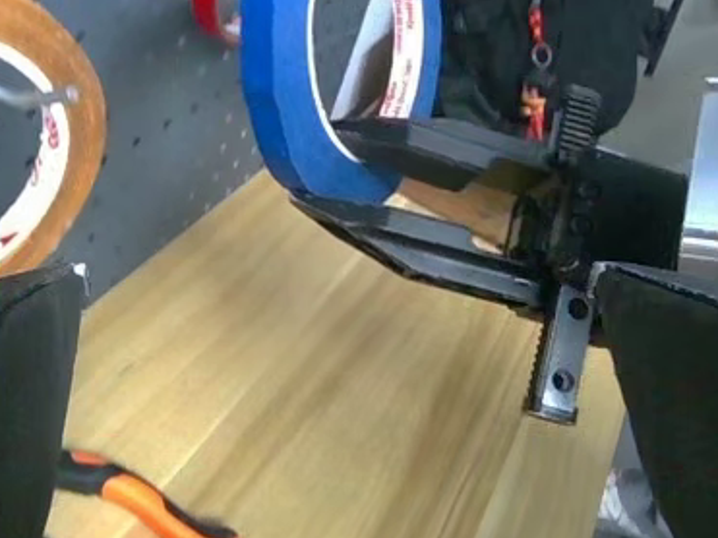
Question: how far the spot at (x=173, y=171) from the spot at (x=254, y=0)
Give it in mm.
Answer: They're about 237 millimeters apart.

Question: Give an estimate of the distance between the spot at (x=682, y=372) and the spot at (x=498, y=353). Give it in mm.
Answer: About 395 millimeters apart.

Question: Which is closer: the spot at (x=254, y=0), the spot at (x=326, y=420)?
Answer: The spot at (x=254, y=0) is the nearer one.

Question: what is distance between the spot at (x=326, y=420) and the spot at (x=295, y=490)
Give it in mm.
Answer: 45 millimeters

